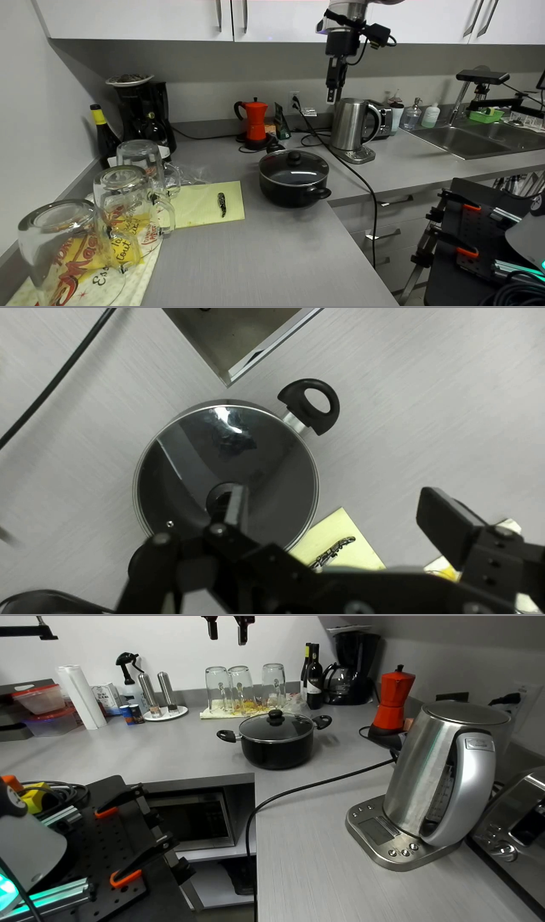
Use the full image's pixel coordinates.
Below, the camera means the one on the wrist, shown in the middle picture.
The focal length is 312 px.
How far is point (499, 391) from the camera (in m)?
0.54
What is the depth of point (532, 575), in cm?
11.3
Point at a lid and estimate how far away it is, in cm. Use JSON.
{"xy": [272, 456], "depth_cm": 41.5}
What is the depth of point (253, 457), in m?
0.42
